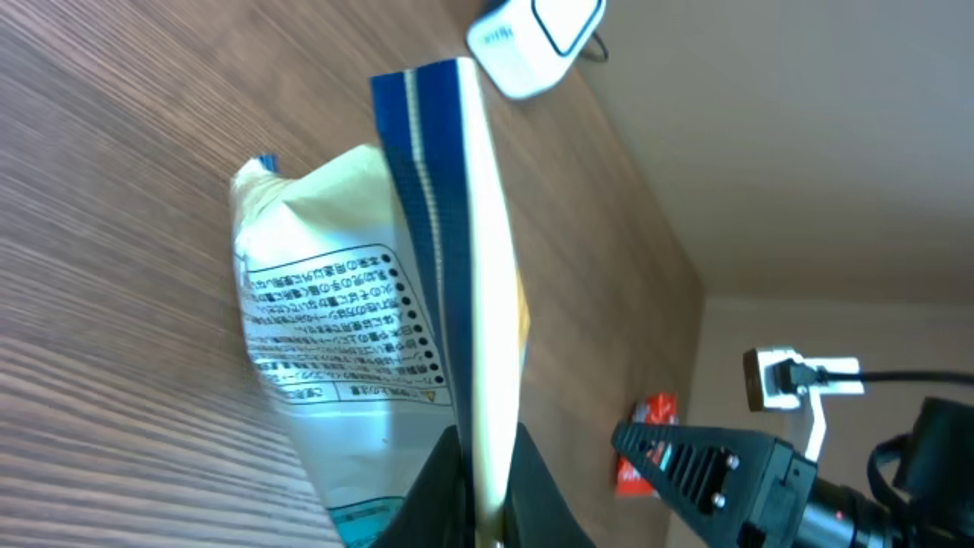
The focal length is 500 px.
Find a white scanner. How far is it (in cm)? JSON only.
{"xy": [536, 38], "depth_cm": 44.0}
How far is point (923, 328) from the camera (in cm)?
82.6
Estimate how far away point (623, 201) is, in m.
0.72
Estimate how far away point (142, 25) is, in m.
0.26
